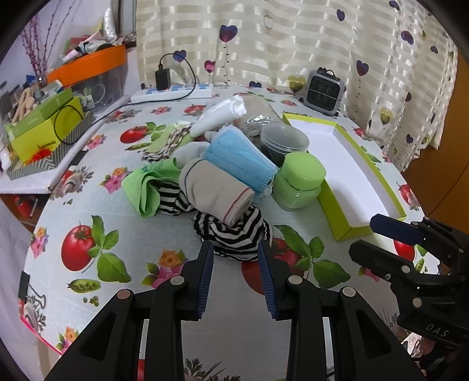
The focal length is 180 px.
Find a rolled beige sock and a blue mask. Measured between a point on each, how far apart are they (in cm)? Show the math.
Rolled beige sock: at (217, 190), depth ≈ 16.9 cm
Blue mask: at (240, 158), depth ≈ 20.7 cm
Offset in the image plane ≈ 4.6 cm
Depth offset = 20.7 - 16.9 = 3.8 cm
Total distance = sqrt(offset in the image plane^2 + depth offset^2) = sqrt(4.6^2 + 3.8^2) = 6.0 cm
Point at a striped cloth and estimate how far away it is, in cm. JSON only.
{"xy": [234, 231], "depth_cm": 17.3}
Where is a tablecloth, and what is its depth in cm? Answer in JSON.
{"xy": [88, 211], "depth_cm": 19.8}
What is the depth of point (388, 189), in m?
0.233
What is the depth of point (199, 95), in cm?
45.5
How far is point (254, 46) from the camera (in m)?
0.427
